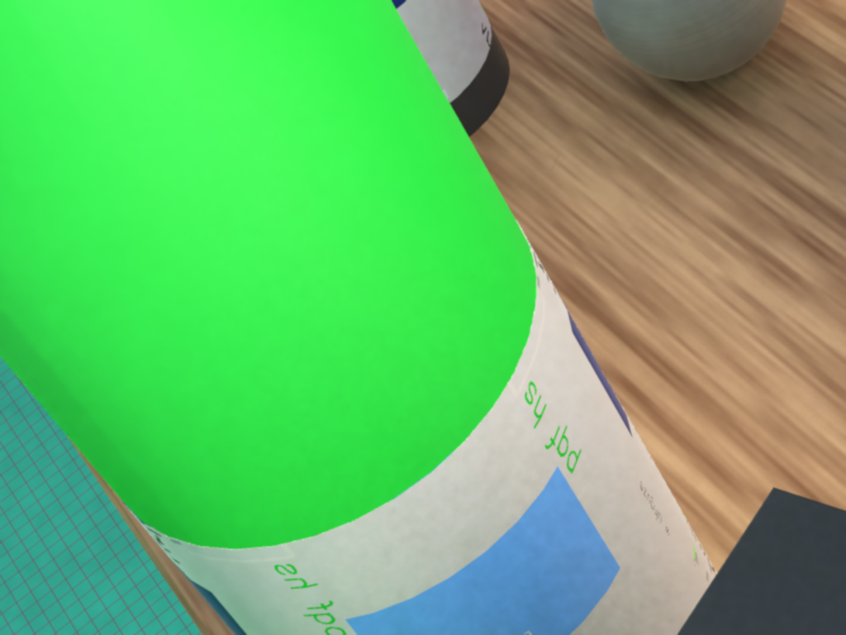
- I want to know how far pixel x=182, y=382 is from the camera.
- 0.353 m
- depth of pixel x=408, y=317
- 0.363 m
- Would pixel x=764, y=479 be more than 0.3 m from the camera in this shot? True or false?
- true
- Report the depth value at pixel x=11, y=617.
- 1.832 m
